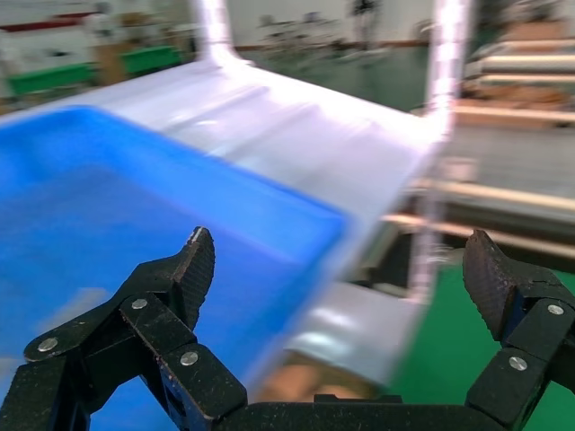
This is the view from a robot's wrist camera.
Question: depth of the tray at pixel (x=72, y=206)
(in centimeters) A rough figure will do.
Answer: 42 centimeters.

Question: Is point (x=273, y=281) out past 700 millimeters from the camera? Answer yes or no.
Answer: No.

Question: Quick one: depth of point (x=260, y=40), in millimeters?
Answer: 5498 millimeters.

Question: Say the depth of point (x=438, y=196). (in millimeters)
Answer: 659 millimeters.

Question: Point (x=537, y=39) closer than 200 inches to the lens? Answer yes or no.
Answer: Yes.

